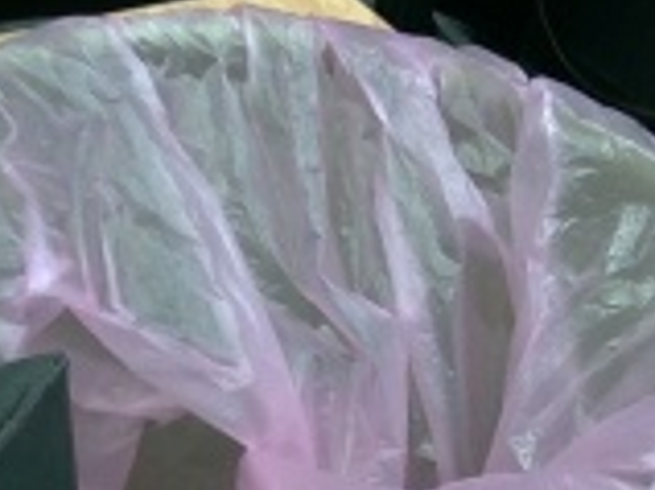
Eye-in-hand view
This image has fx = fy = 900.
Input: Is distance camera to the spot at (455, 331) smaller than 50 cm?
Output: yep
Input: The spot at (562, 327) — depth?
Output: In this image, the depth of the spot at (562, 327) is roughly 18.1 cm.
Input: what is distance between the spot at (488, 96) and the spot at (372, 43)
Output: Measured point to point, the spot at (488, 96) and the spot at (372, 43) are 3.1 cm apart.
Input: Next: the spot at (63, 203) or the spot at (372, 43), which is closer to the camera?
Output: Weighing the spot at (63, 203) against the spot at (372, 43) for camera distance, the nearer is the spot at (63, 203).
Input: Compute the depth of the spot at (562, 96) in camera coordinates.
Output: Along the camera's viewing axis, the spot at (562, 96) is 20.0 cm out.
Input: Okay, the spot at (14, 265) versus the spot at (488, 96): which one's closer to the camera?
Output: In the comparison between the spot at (14, 265) and the spot at (488, 96), the closer to the camera is the spot at (14, 265).
